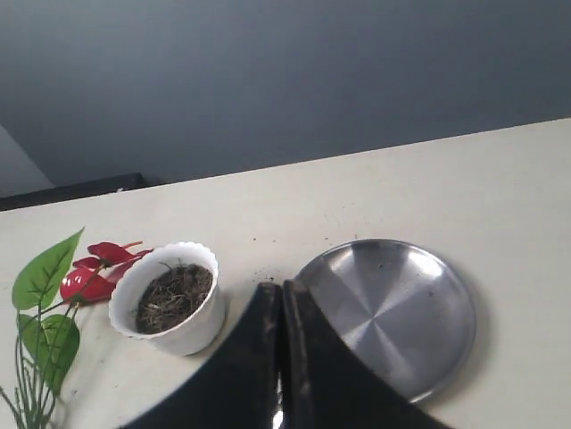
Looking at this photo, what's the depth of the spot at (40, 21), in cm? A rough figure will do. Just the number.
91
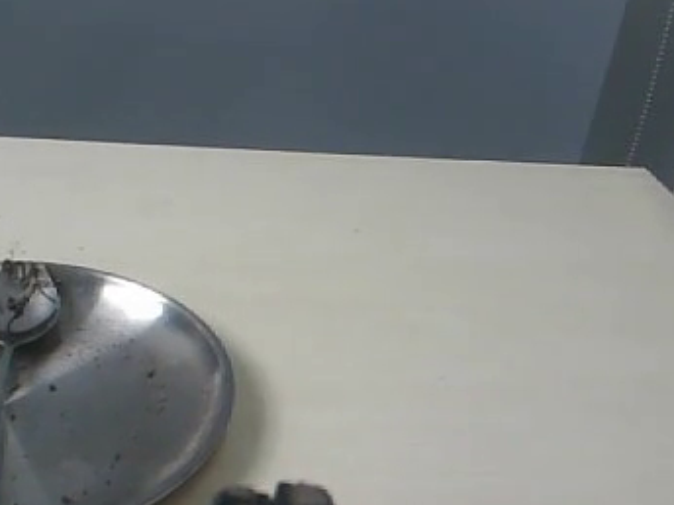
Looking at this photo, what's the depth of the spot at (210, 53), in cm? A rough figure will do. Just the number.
97
